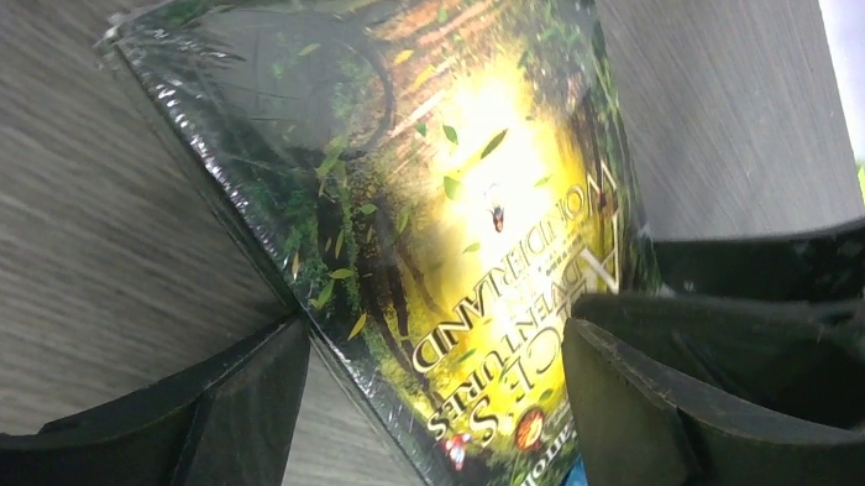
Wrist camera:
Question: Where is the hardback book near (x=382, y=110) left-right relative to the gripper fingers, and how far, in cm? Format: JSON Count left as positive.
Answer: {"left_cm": 1.3}

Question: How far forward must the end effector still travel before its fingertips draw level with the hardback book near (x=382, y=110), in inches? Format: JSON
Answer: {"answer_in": 1.6}

